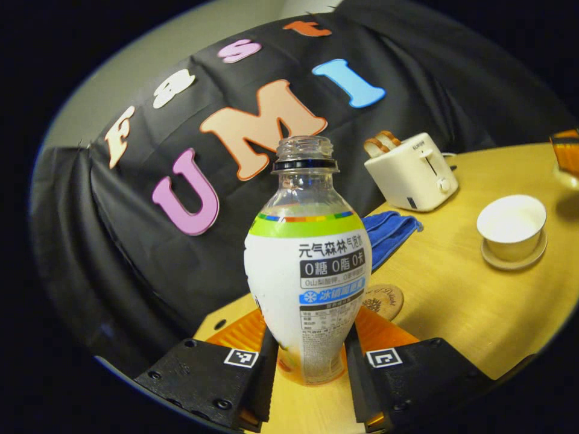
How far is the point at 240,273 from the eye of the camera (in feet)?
2.589

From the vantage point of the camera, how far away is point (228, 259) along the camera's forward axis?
2.558 ft

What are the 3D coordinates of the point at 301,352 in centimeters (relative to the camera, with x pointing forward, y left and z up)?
(8.2, -0.4, -8.5)

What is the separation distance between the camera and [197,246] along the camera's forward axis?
78.3 cm

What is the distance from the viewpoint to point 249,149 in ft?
2.252

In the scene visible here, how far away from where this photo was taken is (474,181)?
31.4 cm

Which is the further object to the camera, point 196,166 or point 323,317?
point 196,166

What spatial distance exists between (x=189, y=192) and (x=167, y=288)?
548 millimetres

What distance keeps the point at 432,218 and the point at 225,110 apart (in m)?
0.832

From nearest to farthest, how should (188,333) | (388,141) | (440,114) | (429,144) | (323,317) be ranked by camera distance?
(323,317) < (429,144) < (388,141) < (440,114) < (188,333)

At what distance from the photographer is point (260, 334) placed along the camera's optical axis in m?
0.090

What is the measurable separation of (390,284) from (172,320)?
969mm

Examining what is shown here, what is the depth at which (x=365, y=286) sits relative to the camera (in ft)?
0.248

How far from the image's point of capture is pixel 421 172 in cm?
35.1

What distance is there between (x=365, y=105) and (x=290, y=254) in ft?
2.692

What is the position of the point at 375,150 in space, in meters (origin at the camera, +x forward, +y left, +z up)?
(0.473, -0.235, 0.213)

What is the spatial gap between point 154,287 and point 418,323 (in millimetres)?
1079

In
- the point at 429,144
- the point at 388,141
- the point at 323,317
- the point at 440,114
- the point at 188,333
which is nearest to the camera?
the point at 323,317

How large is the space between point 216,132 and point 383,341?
838 millimetres

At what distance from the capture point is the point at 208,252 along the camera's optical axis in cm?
78.0

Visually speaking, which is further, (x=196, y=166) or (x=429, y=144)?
(x=196, y=166)

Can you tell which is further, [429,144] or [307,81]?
[307,81]

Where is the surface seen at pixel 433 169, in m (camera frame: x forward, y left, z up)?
(0.342, -0.328, 0.130)
